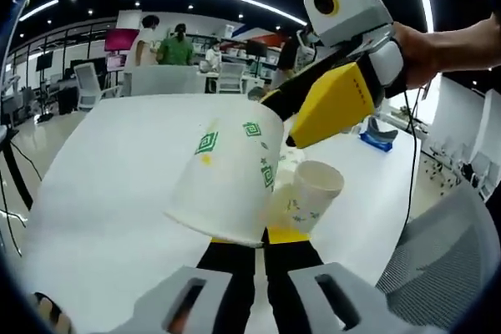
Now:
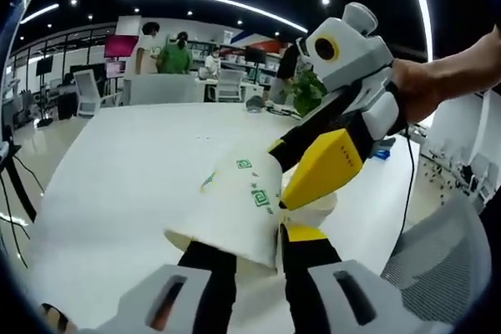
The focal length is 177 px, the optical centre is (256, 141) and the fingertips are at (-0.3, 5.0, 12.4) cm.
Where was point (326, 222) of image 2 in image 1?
[332, 206]
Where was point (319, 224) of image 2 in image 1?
[325, 208]
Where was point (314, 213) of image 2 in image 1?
[320, 194]
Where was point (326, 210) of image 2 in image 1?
[332, 190]
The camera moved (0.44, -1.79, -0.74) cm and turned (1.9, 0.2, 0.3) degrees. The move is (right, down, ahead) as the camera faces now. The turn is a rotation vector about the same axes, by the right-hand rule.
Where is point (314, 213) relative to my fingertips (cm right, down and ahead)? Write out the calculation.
In image 1: (320, 194)
Lens distortion: too large to triangulate
Estimated depth ≈ 20.7 cm
Right of the camera ≈ 7.5 cm
Down from the camera ≈ 9.3 cm
Offset = (right, down, depth) - fingertips = (7.5, 9.3, 20.7) - (-0.3, 5.0, 12.4) = (7.8, 4.3, 8.3) cm
Between the fingers? no
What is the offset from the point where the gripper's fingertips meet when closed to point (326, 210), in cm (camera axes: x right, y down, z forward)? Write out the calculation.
In image 1: (332, 190)
Lens distortion: too large to triangulate
Estimated depth ≈ 20.4 cm
Right of the camera ≈ 9.0 cm
Down from the camera ≈ 8.8 cm
Offset = (right, down, depth) - fingertips = (9.0, 8.8, 20.4) - (-0.3, 5.0, 12.4) = (9.3, 3.8, 8.0) cm
Between the fingers? no
